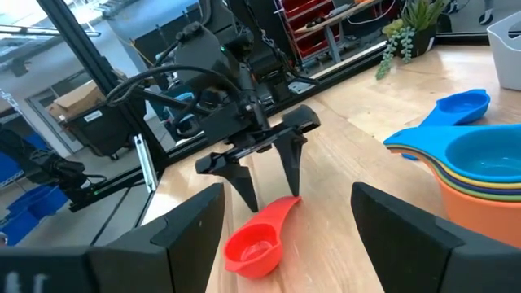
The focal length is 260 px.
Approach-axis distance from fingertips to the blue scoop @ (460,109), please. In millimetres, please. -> 236 millimetres from the fingertips.
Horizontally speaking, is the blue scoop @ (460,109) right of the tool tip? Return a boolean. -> True
